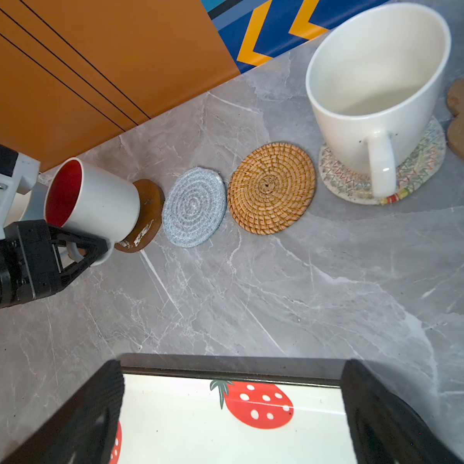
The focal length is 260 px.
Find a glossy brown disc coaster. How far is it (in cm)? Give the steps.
Location: (150, 209)
Opposite edges: (133, 252), (153, 182)
Apparent size = √((153 - 133)² + (252 - 182)²) = 73 px
True size ≈ 10.2 cm
Distance from the camera = focal length × true size / apparent size = 260 × 10.2 / 73 = 36.3 cm
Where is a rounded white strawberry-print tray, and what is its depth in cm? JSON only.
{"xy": [235, 422], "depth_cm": 24.0}
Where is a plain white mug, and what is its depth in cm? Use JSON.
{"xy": [375, 92], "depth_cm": 21.7}
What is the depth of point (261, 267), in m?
0.279
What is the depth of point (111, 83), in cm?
44.3
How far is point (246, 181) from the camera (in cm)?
31.7
